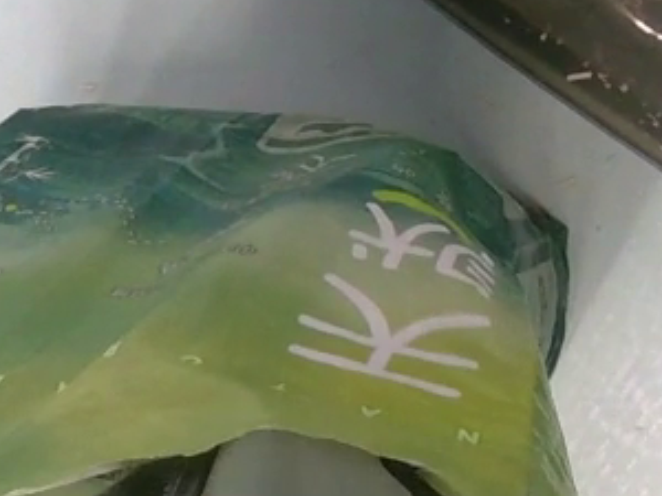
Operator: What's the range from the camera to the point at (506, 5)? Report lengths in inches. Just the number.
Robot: 9.7
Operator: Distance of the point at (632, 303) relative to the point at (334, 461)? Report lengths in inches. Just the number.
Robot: 9.3
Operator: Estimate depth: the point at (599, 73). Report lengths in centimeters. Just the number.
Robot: 24.3
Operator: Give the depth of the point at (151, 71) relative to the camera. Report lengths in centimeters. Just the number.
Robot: 35.0
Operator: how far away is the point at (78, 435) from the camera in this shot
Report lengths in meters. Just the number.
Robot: 0.114
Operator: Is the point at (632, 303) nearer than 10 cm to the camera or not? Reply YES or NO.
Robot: NO
